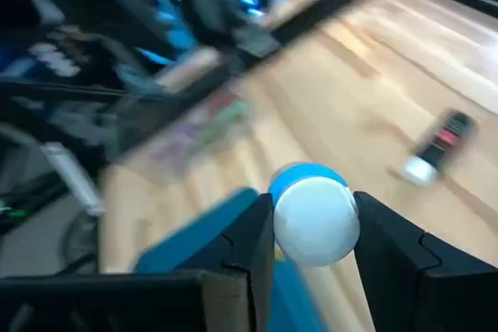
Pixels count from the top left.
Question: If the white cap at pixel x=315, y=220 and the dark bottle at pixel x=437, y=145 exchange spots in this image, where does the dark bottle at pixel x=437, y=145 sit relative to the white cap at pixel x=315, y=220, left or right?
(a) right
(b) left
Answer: (b) left

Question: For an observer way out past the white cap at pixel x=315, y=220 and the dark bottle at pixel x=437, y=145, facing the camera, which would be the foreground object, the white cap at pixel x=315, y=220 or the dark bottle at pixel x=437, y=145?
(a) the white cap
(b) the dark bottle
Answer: (b) the dark bottle

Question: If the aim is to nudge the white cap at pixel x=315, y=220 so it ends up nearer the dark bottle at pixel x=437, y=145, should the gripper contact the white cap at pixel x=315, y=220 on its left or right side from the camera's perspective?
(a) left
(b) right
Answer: (a) left

